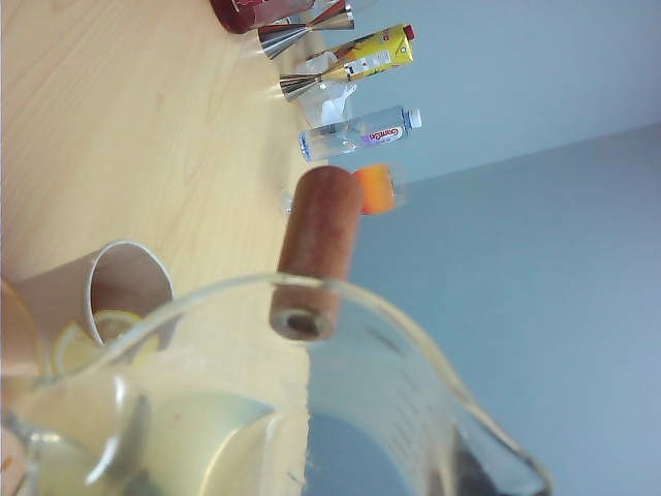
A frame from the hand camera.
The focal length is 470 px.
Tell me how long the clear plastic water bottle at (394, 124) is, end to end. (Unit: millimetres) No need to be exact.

241 mm.

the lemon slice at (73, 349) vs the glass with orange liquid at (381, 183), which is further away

The glass with orange liquid.

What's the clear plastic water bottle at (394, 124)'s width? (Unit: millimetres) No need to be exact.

59 mm.

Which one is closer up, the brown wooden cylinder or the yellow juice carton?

The brown wooden cylinder.

